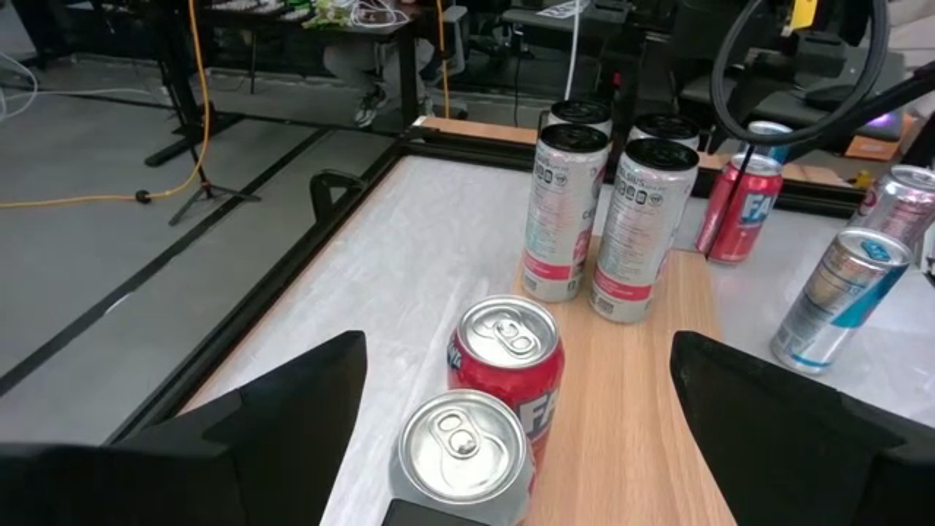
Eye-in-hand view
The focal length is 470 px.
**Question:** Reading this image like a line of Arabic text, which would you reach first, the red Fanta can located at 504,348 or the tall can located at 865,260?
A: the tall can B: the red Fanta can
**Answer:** A

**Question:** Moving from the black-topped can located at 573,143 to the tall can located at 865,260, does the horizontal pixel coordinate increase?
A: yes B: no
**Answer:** A

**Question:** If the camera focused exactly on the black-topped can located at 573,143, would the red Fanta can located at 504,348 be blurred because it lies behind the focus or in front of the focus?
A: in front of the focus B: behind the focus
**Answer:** A

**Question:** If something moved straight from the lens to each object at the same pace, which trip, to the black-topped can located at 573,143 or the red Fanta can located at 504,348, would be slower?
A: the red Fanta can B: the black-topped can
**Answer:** B

